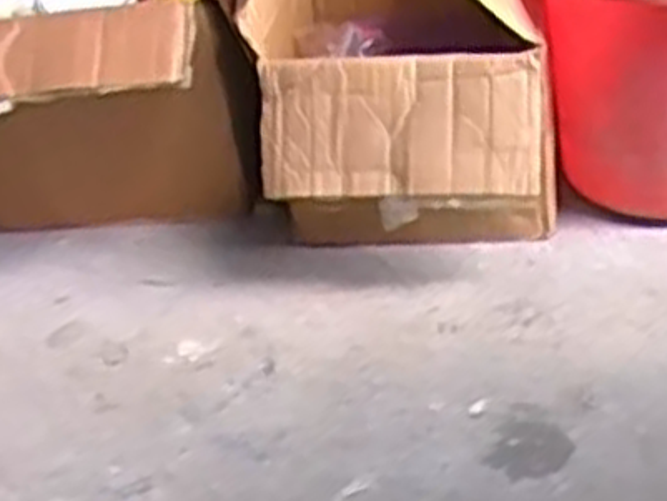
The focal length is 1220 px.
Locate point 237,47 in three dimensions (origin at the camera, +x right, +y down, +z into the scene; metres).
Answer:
(-0.127, -0.268, 1.620)

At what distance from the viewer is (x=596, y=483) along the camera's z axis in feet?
3.924

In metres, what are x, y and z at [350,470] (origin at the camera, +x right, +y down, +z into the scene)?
(0.018, 0.224, 1.264)

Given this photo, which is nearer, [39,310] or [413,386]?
[413,386]

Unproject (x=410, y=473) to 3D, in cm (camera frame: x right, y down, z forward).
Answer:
(7.8, 22.6, 124.8)

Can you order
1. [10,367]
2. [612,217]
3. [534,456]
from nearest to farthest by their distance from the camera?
[534,456] < [10,367] < [612,217]

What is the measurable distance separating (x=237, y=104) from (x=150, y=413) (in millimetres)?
505

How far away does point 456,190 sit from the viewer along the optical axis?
1461 mm

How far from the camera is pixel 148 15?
151.3 cm

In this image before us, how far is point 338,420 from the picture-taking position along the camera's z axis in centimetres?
133.7

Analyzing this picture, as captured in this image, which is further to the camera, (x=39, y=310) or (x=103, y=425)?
(x=39, y=310)

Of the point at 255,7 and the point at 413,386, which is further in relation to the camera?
the point at 255,7

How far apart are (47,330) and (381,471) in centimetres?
53.5

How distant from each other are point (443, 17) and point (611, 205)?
1.113 feet

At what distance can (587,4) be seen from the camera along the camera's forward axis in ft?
4.882

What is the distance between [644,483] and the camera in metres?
1.185

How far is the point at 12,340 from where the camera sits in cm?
154.0

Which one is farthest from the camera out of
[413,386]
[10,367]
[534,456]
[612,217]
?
[612,217]

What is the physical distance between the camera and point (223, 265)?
1.637 metres

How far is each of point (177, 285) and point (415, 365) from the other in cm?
36.9

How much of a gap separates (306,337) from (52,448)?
0.315 meters

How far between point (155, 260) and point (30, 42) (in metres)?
0.335

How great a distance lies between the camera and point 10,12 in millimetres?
1571
